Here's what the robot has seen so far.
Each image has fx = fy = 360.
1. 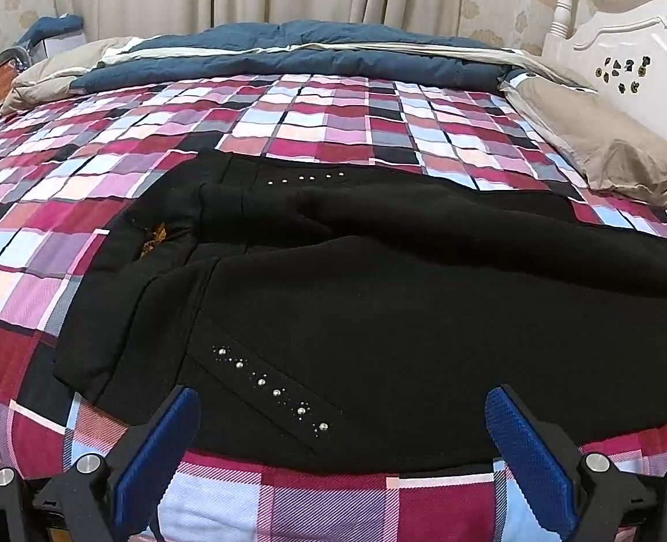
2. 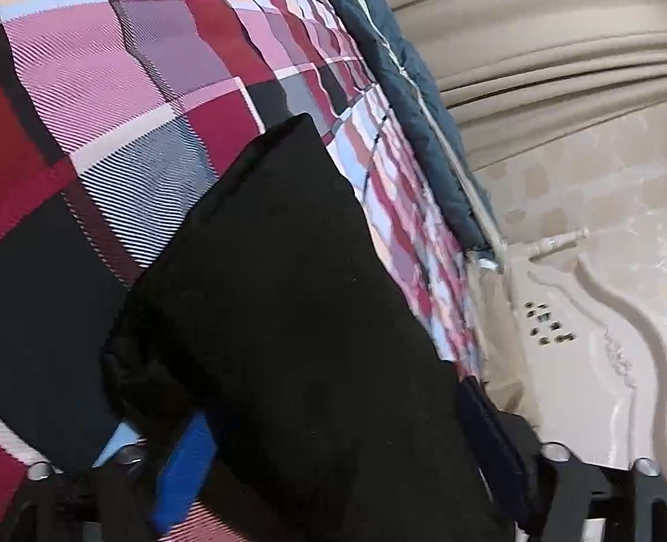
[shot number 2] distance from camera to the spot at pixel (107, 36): 3.7 inches
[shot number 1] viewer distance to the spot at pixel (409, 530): 5.6 inches
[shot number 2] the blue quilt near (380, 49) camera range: 27.6 inches
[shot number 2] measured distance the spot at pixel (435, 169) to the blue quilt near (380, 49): 13.7 inches
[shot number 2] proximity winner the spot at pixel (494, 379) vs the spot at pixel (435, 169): the spot at pixel (494, 379)
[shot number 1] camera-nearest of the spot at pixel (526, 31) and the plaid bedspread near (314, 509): the plaid bedspread near (314, 509)
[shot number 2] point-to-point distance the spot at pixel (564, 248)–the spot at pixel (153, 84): 72.2 inches
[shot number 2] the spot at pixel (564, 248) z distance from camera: 58.5 inches
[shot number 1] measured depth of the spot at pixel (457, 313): 9.1 inches
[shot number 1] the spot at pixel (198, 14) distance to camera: 50.9 inches
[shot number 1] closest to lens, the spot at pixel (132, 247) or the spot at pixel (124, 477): the spot at pixel (124, 477)
